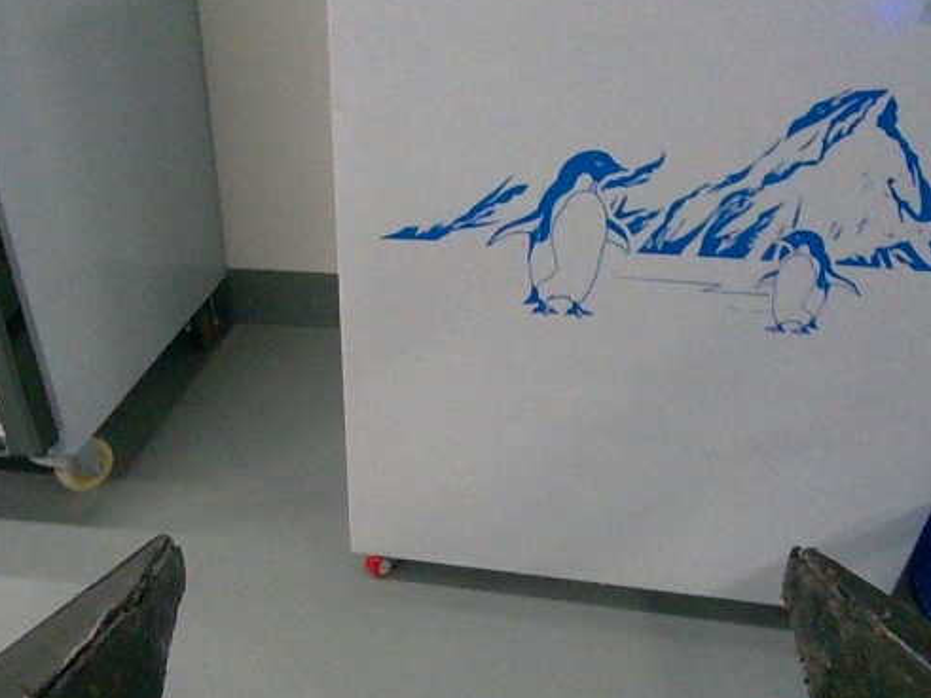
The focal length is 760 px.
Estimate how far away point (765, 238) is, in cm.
51.4
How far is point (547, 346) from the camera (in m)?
0.582
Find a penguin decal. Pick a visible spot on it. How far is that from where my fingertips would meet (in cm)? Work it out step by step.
Where the fingertips would meet: pixel (481, 570), depth ≈ 10.2 cm
Penguin decal: pixel (569, 230), depth ≈ 53.0 cm
Ahead = object depth - fingertip depth = 53.0 - 10.2 = 42.8 cm
Right of the fingertips ≈ 10.0 cm
Down from the fingertips ≈ -14.8 cm
Distance = √(ahead² + right² + down²) = √(42.8² + 10.0² + (-14.8)²) = 46.4 cm
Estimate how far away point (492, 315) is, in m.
0.574
